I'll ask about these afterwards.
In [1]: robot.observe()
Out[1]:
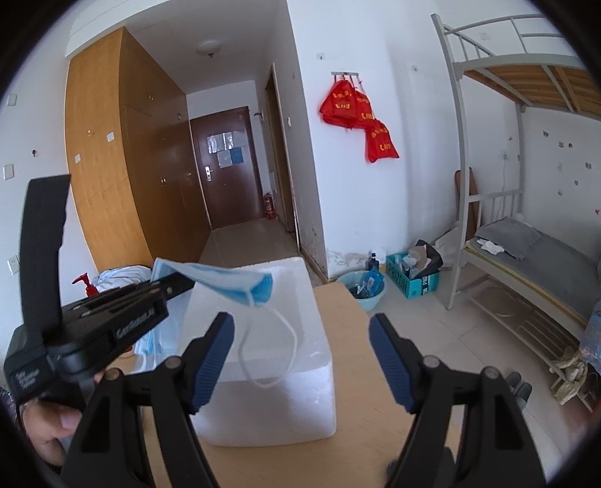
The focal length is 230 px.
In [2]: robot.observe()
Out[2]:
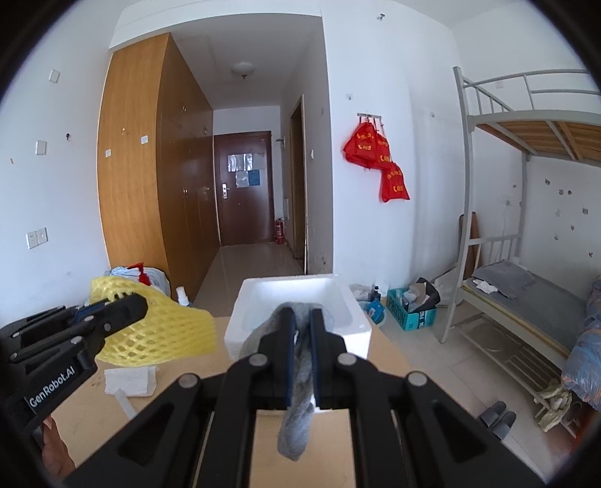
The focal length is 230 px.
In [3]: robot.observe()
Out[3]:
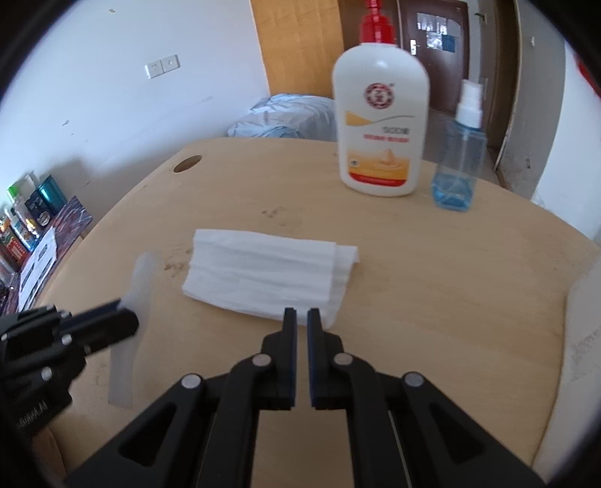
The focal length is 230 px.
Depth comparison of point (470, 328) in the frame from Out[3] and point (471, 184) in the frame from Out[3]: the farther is point (471, 184) in the frame from Out[3].
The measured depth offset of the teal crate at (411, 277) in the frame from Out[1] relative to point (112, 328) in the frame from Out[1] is 1.4m.
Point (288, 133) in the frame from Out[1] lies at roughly 1.8m from the camera.
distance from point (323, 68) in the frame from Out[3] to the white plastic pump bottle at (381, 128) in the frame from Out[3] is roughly 1.4m
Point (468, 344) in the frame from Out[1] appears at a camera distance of 1.0m.
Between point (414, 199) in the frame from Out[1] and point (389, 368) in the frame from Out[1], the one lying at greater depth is point (414, 199) in the frame from Out[1].
